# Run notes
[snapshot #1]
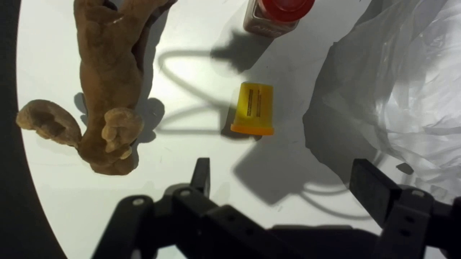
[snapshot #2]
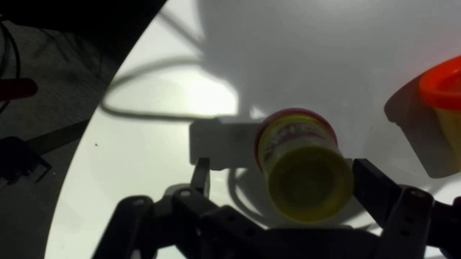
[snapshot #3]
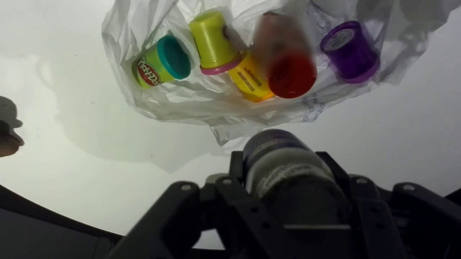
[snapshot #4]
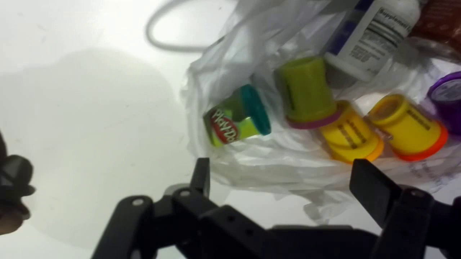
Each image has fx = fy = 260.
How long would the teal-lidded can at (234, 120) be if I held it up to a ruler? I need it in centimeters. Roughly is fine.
6 cm

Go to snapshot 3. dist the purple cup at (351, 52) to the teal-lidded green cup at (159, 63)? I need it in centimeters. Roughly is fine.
21 cm

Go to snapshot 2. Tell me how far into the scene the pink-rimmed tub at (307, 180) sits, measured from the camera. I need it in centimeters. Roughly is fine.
12 cm

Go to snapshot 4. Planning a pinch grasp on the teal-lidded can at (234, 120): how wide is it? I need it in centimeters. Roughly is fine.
4 cm

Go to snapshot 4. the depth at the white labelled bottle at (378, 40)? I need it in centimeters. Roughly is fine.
21 cm

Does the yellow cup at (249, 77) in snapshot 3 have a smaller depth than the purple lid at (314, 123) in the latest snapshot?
no

